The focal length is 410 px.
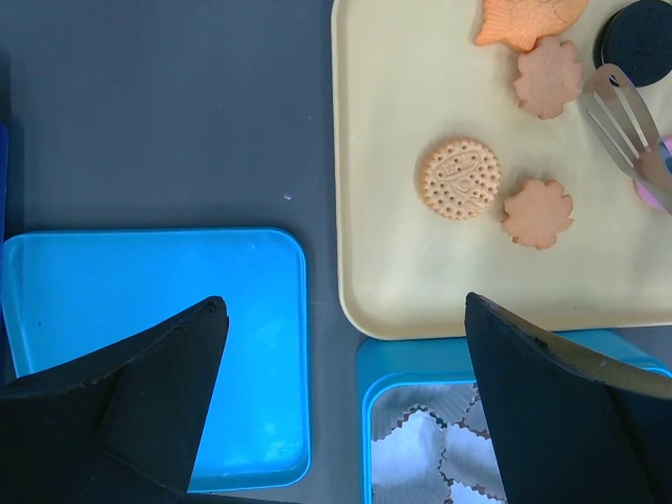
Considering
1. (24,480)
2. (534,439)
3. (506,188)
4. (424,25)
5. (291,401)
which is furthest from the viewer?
(291,401)

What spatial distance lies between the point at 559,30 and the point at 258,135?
17.9cm

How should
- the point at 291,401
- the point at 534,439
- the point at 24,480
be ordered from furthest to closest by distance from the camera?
the point at 291,401
the point at 534,439
the point at 24,480

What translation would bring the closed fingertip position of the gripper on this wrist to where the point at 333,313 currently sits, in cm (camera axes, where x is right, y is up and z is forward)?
(-0.6, -2.1, 12.2)

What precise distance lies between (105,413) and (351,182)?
0.195 metres

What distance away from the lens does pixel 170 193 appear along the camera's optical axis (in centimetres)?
24.7

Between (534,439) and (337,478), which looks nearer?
(534,439)

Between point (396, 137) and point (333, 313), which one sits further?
point (333, 313)

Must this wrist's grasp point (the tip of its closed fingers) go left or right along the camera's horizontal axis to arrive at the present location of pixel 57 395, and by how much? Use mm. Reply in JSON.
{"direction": "left", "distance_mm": 46}

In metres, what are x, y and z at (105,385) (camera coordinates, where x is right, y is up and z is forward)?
(-0.044, -0.025, 0.076)

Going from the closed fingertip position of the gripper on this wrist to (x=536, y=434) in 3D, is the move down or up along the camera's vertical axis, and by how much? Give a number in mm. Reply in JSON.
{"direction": "down", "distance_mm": 22}

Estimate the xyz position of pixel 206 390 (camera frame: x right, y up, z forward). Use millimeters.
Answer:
(-43, -43, 129)

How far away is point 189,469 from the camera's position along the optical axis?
11.6cm

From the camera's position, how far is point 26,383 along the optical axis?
0.073 meters

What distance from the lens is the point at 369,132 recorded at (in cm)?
24.4

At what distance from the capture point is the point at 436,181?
9.56 inches

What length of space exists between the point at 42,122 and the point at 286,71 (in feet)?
0.469

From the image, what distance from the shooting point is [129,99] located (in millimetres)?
233

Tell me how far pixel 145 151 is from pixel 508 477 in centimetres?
24.0

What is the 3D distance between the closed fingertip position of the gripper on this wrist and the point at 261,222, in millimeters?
123

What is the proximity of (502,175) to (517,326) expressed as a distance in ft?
0.552

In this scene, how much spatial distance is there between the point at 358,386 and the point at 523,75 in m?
0.206

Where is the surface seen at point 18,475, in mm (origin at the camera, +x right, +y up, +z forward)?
(-48, -33, 60)

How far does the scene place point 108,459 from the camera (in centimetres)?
7.7

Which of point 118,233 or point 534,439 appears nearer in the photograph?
point 534,439

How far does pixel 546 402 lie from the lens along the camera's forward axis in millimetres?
87

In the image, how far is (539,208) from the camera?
24.8cm
